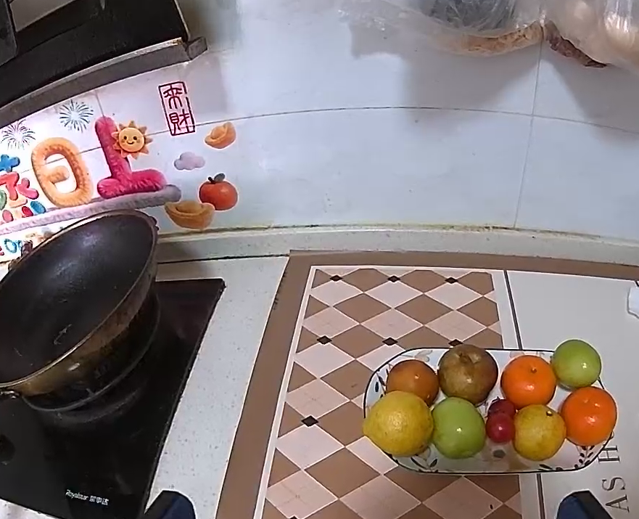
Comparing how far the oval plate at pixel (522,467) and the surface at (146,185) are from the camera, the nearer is the oval plate at pixel (522,467).
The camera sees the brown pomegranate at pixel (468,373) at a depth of 16.5 inches.
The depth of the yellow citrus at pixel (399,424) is 14.6 inches.
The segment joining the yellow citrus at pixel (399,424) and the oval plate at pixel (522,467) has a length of 5.5 inches.
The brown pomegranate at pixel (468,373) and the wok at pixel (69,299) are 22.4 inches apart.
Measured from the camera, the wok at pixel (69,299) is 23.8 inches away.
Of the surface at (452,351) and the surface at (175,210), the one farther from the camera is the surface at (175,210).
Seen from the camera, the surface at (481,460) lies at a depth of 15.3 inches.
